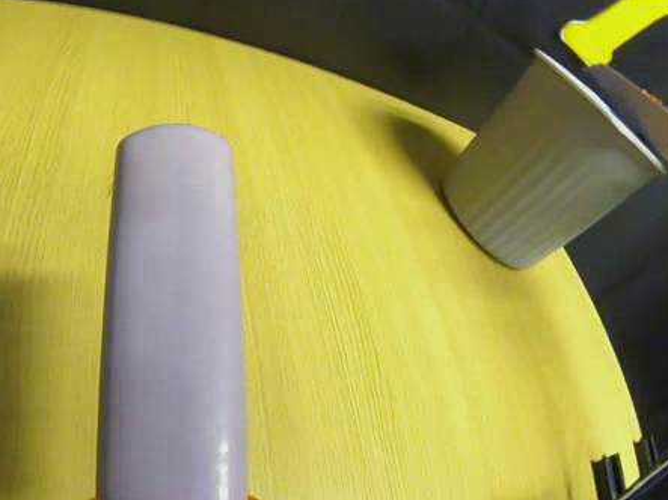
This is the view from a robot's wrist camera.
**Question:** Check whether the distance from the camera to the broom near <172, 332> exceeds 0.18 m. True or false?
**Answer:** false

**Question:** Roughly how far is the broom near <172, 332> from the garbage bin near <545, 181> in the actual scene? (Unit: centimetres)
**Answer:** 51.4 cm

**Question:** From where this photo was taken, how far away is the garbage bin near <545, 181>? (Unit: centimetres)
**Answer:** 52.0 cm

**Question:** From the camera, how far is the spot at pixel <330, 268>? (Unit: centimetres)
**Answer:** 41.6 cm

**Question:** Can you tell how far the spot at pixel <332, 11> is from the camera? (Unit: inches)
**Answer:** 23.8 in

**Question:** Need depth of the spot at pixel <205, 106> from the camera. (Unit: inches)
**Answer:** 19.2 in

